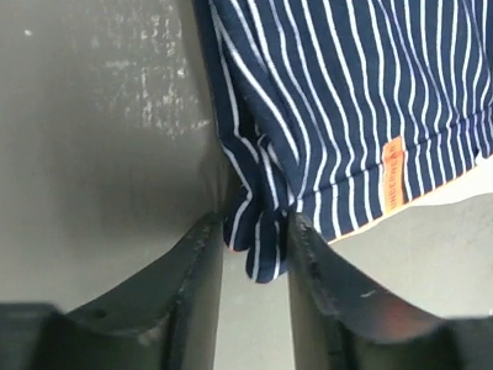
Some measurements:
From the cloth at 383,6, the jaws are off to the left as seen in the photo.
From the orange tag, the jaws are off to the left as seen in the photo.
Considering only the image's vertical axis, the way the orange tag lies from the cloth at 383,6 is down.
